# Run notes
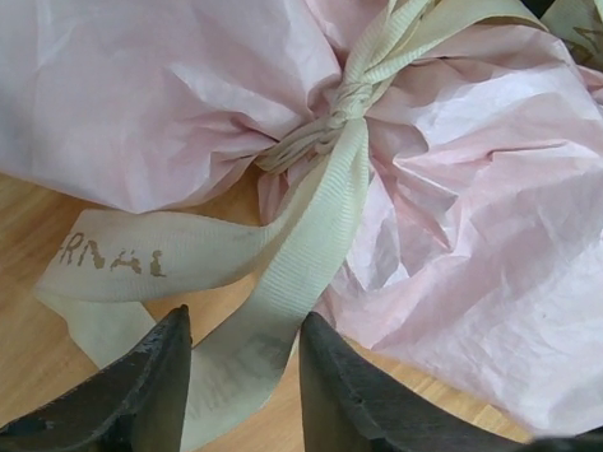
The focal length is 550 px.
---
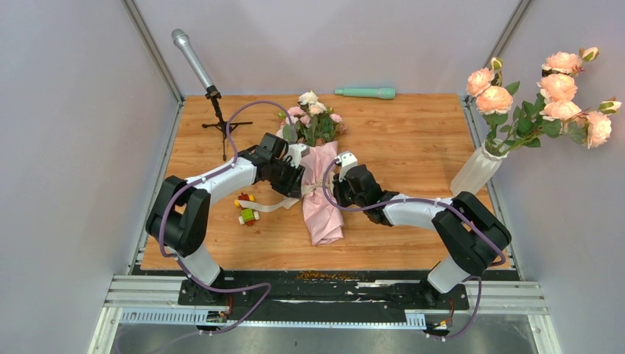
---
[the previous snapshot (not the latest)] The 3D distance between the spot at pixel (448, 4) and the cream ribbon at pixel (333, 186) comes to 4.6 cm.
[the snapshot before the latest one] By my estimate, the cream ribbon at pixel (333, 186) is 12.5 cm from the camera.
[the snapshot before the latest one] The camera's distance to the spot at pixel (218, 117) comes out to 12.7 cm.
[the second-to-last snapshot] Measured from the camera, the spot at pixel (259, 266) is 12.8 cm away.
